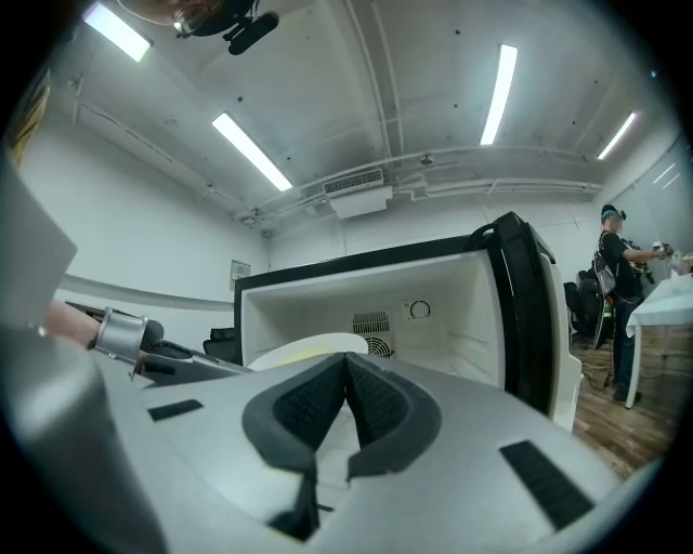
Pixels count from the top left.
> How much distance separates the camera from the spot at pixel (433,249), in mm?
177 millimeters.
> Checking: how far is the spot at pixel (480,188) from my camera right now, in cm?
It's roughly 188.8 centimeters from the lens.
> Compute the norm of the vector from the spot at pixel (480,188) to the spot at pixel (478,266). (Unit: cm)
Looks like 282.9 centimeters.
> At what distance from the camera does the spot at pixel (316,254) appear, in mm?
Maybe 2946 millimeters.
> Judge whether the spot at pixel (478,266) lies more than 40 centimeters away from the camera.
No
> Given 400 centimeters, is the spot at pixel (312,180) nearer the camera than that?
Yes
